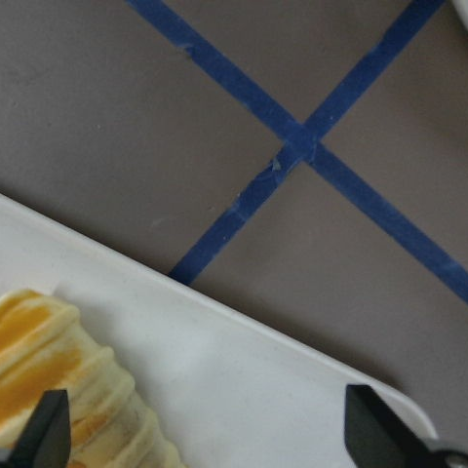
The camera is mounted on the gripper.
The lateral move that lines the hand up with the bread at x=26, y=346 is 64 millimeters left.
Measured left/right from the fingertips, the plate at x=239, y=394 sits 17 millimeters right.
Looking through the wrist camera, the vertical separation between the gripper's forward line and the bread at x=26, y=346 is 17 millimeters up.
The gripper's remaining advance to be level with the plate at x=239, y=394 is 33 millimeters.
